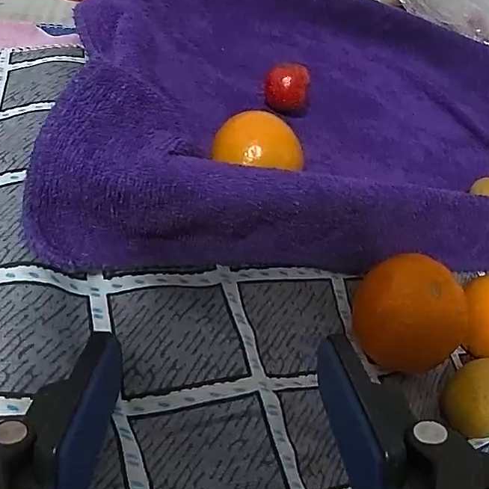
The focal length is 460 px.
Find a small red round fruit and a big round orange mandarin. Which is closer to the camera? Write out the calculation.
Small red round fruit: at (287, 84), depth ~ 20.5 cm
Big round orange mandarin: at (407, 307), depth ~ 13.2 cm
Depths: 13.2 < 20.5
Closer: big round orange mandarin
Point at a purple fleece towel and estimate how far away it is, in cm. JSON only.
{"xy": [416, 111], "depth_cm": 26.7}
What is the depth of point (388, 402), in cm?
8.4
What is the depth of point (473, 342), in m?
0.150
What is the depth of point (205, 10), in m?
0.255
